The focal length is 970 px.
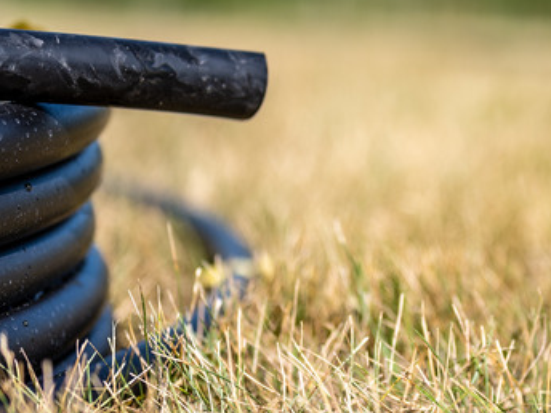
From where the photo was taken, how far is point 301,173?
3.33 meters

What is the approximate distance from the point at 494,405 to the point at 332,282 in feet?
2.04

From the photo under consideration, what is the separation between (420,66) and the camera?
7.42 meters

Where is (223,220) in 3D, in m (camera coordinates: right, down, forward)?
(-0.15, 0.04, 2.85)

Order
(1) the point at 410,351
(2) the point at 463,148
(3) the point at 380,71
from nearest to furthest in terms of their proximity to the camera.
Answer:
(1) the point at 410,351, (2) the point at 463,148, (3) the point at 380,71

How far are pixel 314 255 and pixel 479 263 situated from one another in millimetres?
380

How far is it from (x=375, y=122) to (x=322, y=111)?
453 mm

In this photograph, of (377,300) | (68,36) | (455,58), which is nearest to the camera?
(68,36)

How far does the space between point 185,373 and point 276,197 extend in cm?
155

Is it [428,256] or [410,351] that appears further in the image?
[428,256]

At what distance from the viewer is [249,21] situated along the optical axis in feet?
43.3

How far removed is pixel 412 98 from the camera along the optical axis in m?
5.47

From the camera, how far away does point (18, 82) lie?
50.8 inches

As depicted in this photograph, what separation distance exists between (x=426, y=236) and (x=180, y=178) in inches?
48.8

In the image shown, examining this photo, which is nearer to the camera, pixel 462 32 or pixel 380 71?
pixel 380 71

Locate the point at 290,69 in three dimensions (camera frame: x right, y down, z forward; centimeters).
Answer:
(11, -99, 696)

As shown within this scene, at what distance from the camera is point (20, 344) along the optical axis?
1356mm

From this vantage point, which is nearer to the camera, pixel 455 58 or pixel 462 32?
pixel 455 58

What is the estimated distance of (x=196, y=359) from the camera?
149cm

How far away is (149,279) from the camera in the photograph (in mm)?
2329

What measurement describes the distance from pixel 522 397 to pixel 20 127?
83 cm

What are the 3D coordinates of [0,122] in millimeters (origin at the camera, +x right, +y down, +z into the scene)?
(-347, -108, 1280)

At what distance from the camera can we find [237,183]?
3.26 metres
